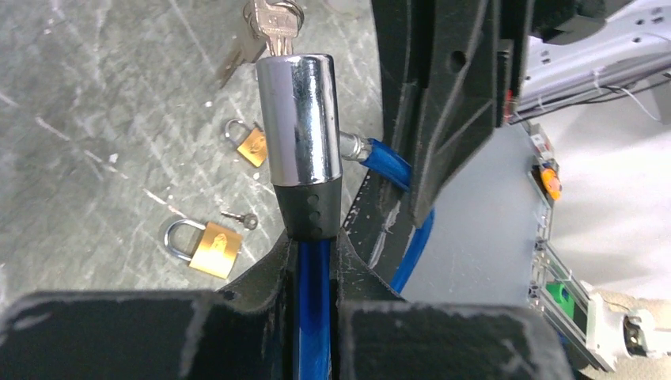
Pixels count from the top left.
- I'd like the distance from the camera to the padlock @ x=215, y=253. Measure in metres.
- Around 0.342 m
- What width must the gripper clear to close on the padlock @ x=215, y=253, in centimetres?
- Around 4.7 cm
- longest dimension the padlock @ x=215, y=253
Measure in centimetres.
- Around 7.2 cm
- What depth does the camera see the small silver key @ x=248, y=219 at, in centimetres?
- Around 38.3 cm
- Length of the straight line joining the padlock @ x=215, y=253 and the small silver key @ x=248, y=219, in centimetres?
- Around 5.6 cm
